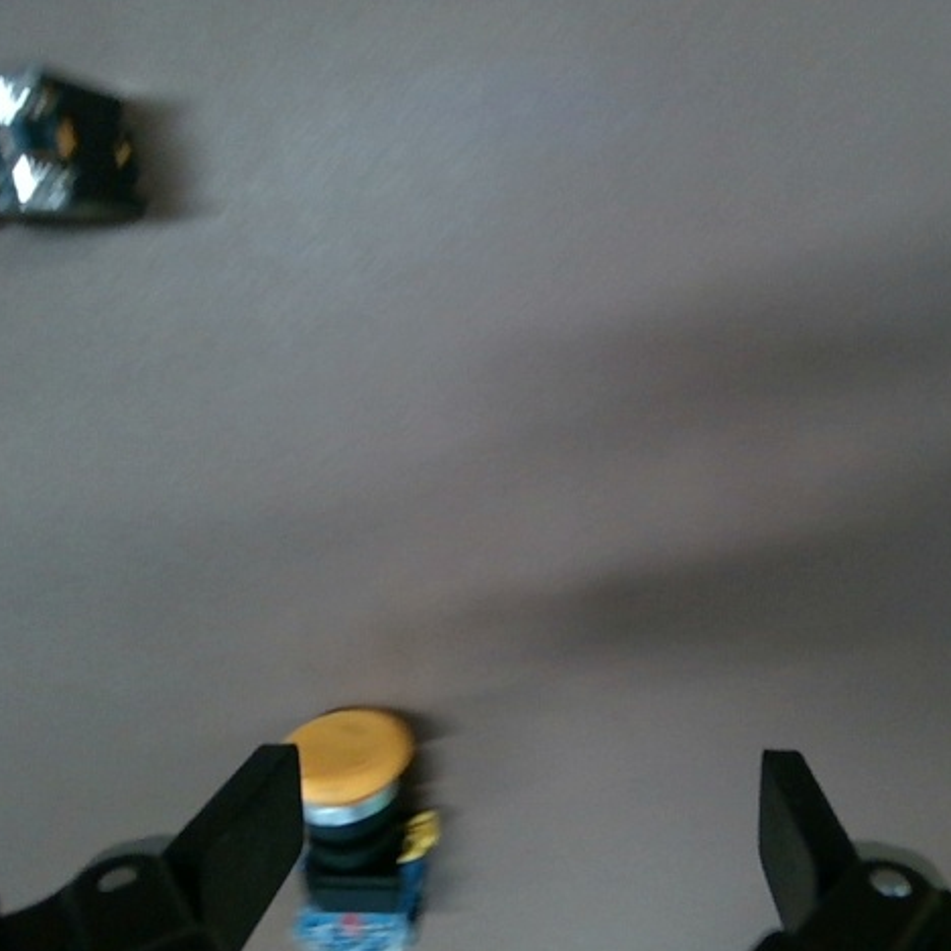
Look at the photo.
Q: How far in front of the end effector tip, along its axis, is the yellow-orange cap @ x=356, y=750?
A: 6.6 cm.
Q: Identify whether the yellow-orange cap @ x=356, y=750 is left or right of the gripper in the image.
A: Left.
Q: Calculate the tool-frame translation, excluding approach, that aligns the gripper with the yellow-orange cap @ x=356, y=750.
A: 5.8 cm to the left, 2.7 cm down.
